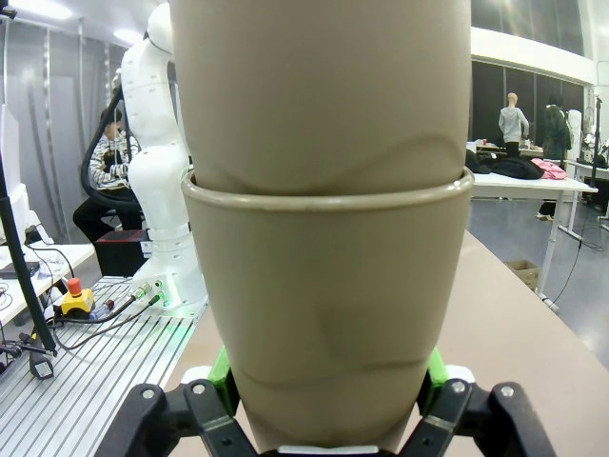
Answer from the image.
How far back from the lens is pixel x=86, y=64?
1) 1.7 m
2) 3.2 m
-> 2)
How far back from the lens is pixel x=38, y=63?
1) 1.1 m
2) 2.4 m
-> 2)
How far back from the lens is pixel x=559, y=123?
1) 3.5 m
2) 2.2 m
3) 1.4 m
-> 1)
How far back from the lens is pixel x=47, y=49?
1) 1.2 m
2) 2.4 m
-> 2)
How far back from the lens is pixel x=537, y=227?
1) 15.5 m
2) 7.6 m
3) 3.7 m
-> 3)
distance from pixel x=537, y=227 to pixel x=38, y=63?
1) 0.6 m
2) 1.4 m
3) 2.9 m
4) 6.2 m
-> 4)
